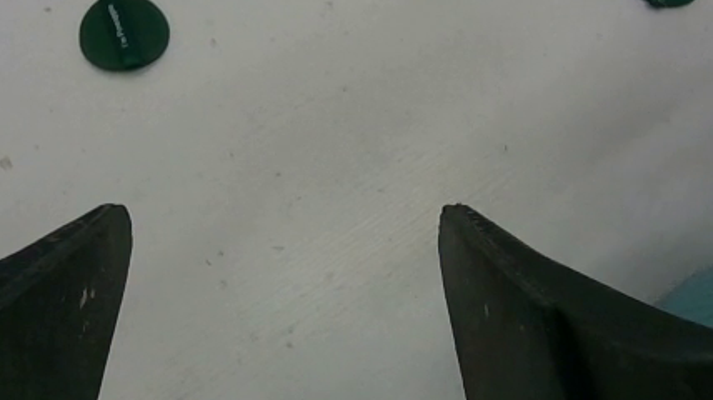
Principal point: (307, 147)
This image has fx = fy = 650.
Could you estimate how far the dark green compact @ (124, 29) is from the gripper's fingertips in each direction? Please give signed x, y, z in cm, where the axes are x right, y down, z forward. (-9.9, -8.4, 22.3)
